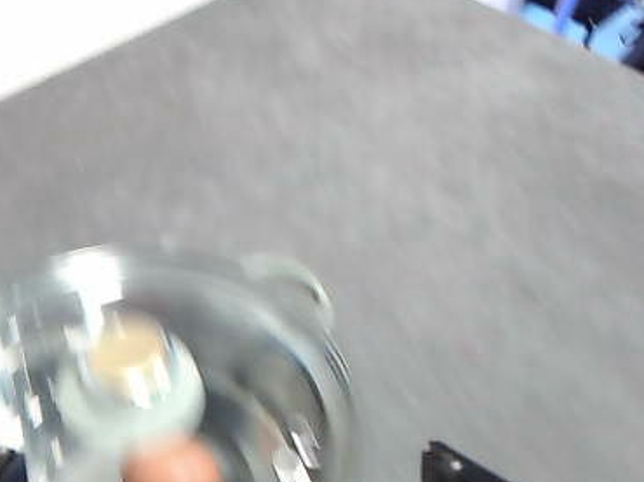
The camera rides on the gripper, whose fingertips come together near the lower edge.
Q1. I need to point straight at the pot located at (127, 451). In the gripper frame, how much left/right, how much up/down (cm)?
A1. 4.5 cm to the left and 11.8 cm down

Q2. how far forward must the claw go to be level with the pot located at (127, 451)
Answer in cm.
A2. 20.8 cm

